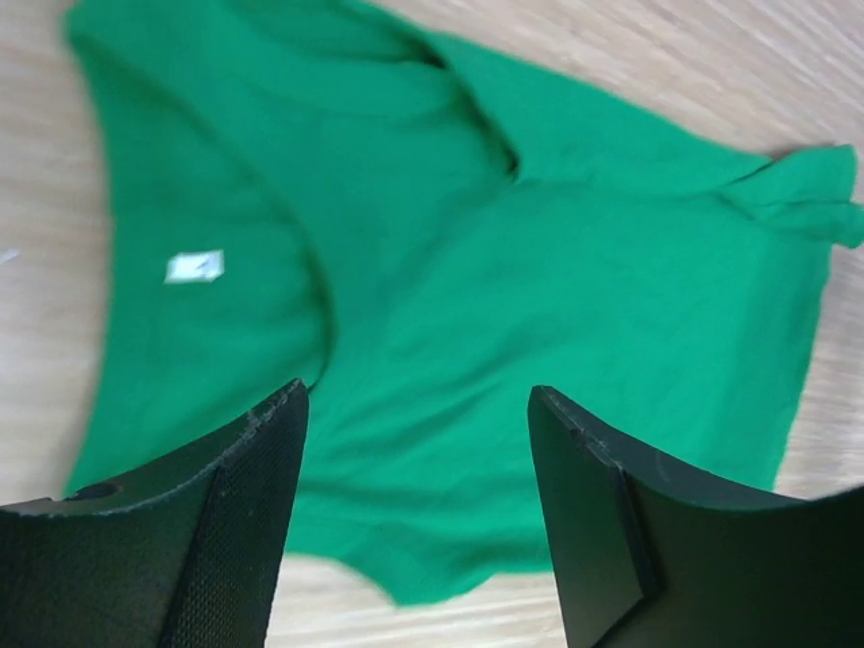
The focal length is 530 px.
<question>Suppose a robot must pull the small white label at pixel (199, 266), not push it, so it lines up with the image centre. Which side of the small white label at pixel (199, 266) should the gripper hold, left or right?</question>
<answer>right</answer>
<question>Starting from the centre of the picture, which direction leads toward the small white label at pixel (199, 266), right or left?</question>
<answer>left</answer>
